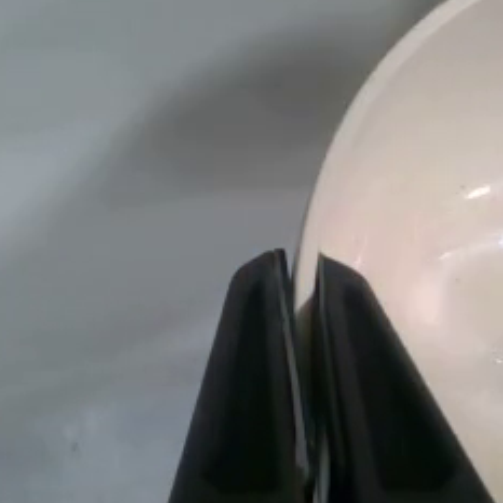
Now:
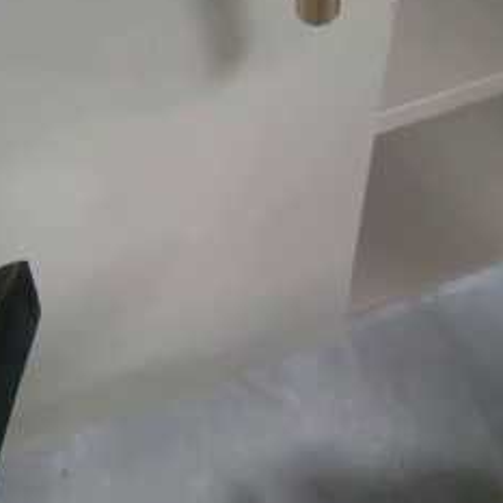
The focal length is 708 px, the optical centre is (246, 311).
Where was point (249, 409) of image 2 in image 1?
hidden
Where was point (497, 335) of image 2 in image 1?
out of view
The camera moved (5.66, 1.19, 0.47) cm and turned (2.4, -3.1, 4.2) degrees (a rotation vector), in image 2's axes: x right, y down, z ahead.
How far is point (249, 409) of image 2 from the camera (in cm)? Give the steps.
Same point in image 1: hidden, so can't triangulate
Depth ≈ 68.6 cm
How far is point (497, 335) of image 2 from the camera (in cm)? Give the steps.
Same point in image 1: out of view, so can't triangulate
Depth ≈ 69.3 cm
